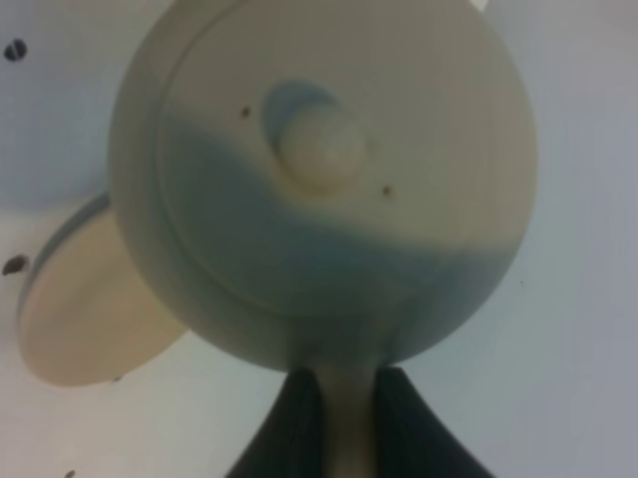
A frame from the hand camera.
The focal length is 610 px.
### Distance of the brown teapot located at (x=319, y=179) from the lens?
roughly 149 millimetres

### Which of the surface at (x=83, y=160) and the surface at (x=70, y=23) is at the greater distance from the camera?
the surface at (x=83, y=160)

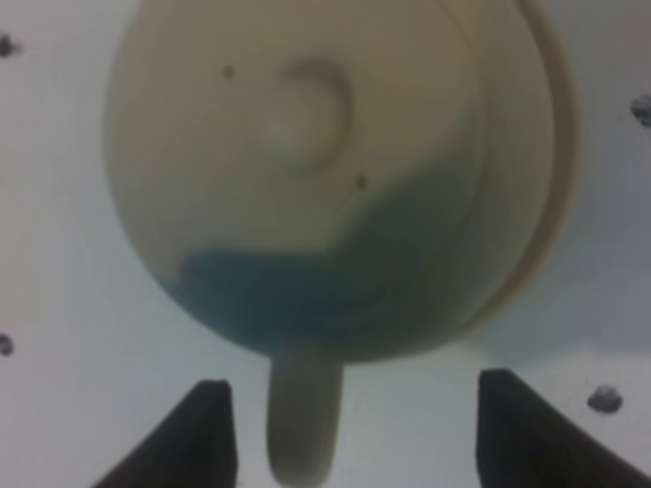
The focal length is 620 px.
### Distance of the coaster located at (x=558, y=153) from the lens?
roughly 151 millimetres

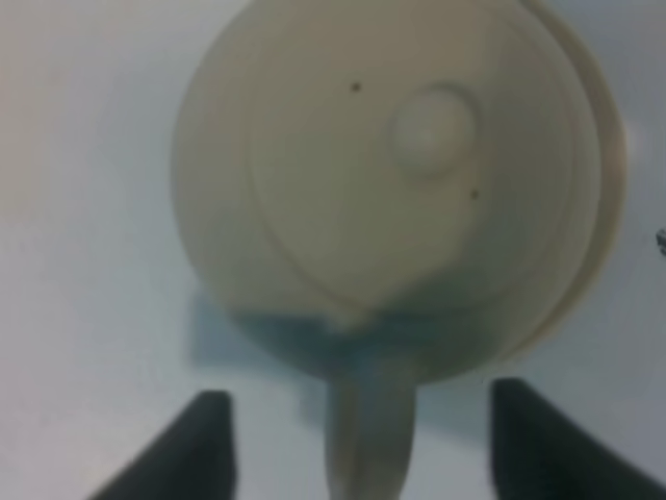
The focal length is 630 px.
### Distance of the coaster located at (x=614, y=156) from the lens?
roughly 171 millimetres

